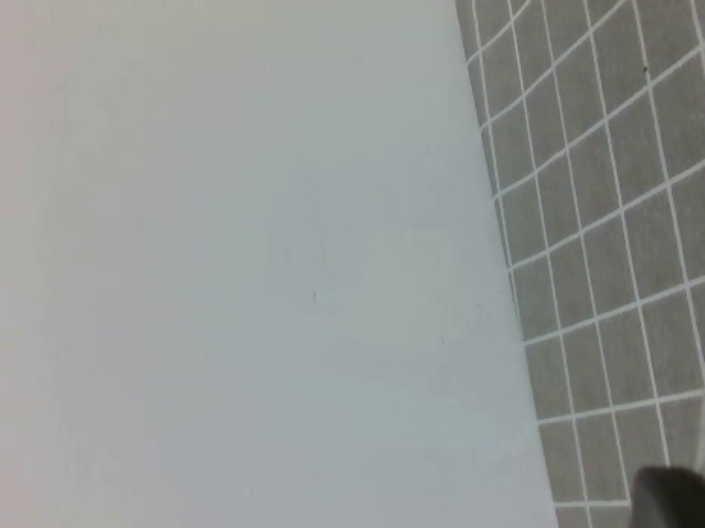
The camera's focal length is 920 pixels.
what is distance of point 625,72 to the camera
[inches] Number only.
19.8
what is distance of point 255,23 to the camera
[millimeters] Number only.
608
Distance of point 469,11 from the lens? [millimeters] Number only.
677
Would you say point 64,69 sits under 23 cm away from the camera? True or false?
false
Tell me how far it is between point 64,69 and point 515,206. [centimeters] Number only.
29.6
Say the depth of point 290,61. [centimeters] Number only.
60.9
